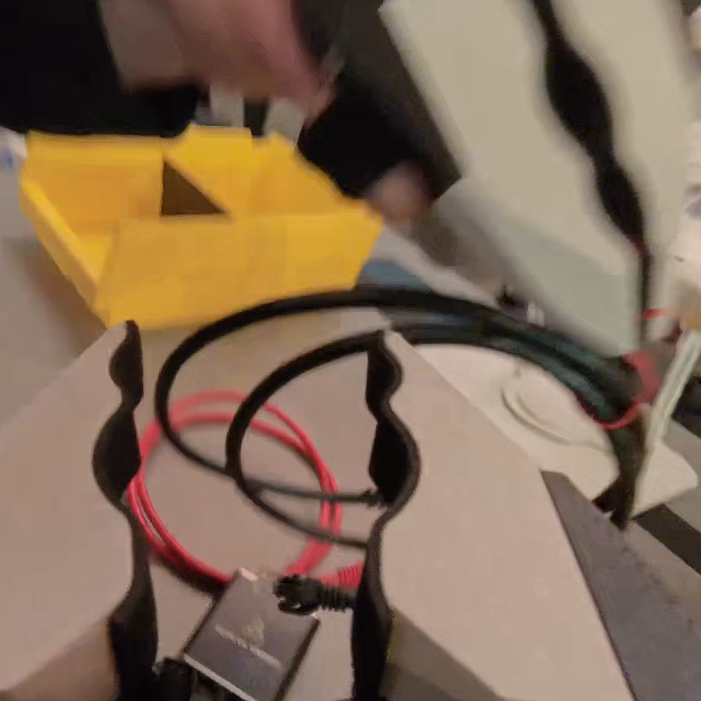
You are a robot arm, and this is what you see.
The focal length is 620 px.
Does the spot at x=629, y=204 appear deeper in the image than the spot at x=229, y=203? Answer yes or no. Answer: no
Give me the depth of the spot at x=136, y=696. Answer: about 257 mm
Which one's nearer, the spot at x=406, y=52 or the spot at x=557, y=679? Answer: the spot at x=557, y=679
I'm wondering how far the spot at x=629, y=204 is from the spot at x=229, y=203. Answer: about 637 mm
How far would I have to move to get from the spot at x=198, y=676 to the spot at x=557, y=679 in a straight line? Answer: about 259 mm
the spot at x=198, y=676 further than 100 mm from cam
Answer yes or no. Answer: yes
